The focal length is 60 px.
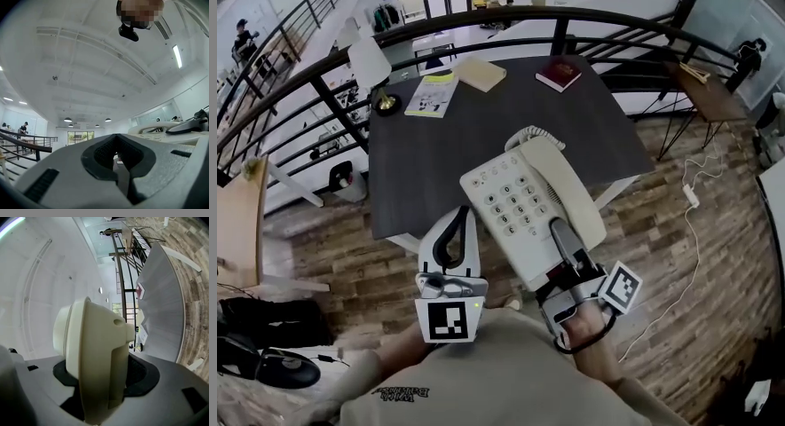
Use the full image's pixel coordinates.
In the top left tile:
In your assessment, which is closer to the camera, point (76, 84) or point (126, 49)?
point (126, 49)

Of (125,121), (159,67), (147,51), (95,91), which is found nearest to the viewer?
(147,51)

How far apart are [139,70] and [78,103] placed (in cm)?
445.1

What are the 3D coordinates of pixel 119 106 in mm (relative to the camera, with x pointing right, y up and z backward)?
(1397, -176, -5680)

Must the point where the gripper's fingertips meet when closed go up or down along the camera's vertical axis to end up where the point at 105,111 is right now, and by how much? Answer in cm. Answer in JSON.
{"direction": "down", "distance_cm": 66.4}

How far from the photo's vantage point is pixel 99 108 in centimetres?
558.6

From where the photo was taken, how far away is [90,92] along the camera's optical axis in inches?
148.94

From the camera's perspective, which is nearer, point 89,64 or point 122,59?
point 122,59

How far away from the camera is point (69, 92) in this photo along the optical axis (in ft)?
12.067

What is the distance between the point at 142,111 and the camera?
12.220ft

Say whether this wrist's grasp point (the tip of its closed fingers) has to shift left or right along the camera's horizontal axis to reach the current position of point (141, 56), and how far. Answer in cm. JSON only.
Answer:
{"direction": "right", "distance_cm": 134.8}

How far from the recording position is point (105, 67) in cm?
246.6

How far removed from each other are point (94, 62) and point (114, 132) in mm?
6353

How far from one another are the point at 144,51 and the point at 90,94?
12.126 ft

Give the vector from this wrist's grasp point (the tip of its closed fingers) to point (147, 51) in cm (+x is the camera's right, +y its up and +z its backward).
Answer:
(154.2, 212.9, -145.4)

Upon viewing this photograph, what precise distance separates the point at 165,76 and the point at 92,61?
405.4 centimetres

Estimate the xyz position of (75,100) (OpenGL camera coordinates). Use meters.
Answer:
(-2.167, 0.285, -4.535)

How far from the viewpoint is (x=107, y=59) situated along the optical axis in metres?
2.086

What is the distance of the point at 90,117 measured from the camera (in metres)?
6.824

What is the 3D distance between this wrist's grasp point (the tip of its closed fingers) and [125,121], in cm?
581.9

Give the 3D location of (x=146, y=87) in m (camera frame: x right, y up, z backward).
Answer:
(2.850, 1.191, -3.559)

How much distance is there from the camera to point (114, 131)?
6378 mm

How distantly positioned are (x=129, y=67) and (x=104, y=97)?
8.396ft

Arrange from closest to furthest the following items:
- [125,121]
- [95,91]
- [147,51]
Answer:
[147,51] < [95,91] < [125,121]

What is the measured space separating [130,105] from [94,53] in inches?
166.30

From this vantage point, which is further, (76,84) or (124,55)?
(76,84)

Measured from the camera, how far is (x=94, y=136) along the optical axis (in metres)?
7.291
